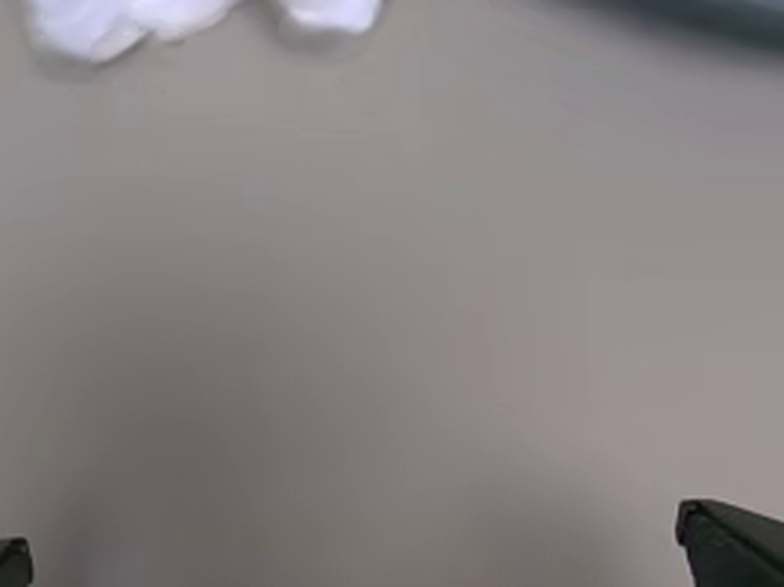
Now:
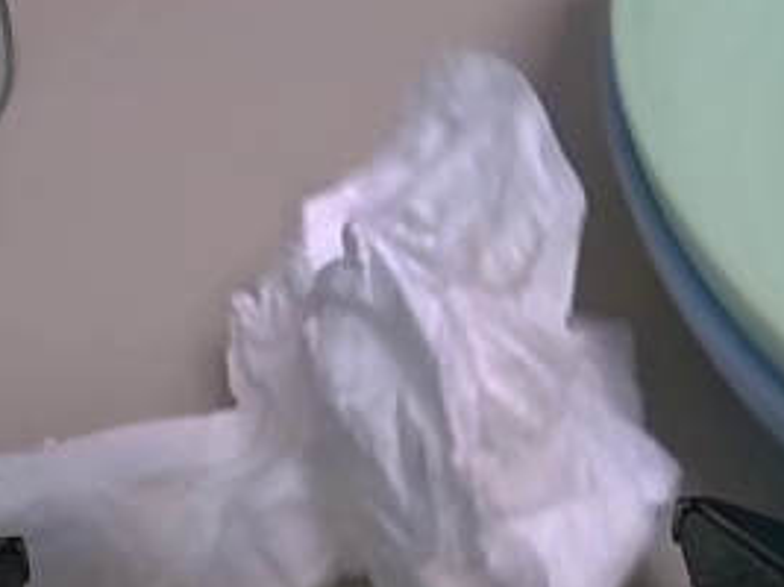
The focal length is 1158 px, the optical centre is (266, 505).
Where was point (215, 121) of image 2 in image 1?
out of view
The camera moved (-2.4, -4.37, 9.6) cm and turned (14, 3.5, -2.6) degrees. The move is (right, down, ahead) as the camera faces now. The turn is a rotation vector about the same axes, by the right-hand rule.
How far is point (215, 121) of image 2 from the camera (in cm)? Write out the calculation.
Match in image 1: out of view, so can't triangulate
Depth by eye ≈ 18.2 cm
